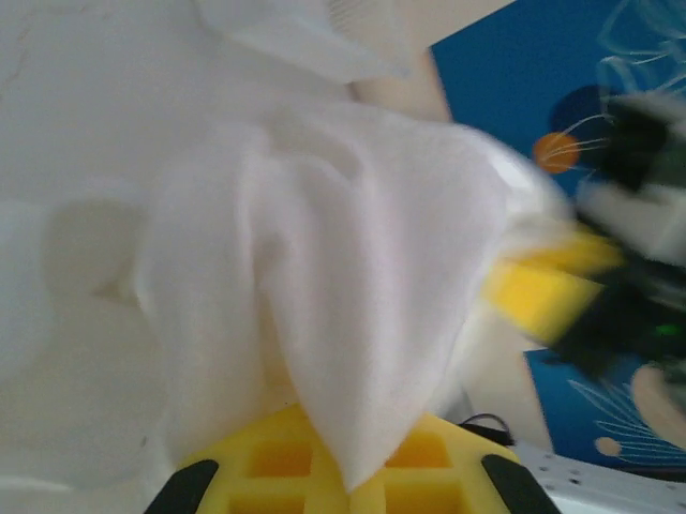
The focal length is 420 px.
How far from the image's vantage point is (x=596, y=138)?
1.962 feet

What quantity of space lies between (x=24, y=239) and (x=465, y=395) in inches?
29.00

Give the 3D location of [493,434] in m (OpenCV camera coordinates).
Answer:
(0.172, 0.204, 0.481)

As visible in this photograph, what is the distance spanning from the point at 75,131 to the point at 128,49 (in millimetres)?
101

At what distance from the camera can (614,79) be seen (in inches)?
22.49

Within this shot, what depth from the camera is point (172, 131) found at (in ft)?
1.231

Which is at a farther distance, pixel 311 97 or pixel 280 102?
pixel 311 97

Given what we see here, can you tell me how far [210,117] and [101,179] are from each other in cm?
14.3

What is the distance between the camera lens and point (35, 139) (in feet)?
0.920

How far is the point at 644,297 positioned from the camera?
19.5cm

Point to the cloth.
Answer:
(354,268)

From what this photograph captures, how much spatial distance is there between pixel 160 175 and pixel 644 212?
0.342 meters

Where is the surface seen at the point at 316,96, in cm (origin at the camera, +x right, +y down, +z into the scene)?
(-3.8, -22.6, 59.6)

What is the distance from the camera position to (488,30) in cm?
62.8

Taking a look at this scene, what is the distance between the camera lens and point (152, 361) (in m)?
0.311

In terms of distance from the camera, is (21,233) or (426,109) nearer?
(21,233)

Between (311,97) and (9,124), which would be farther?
(311,97)

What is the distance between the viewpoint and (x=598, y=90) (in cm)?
58.3
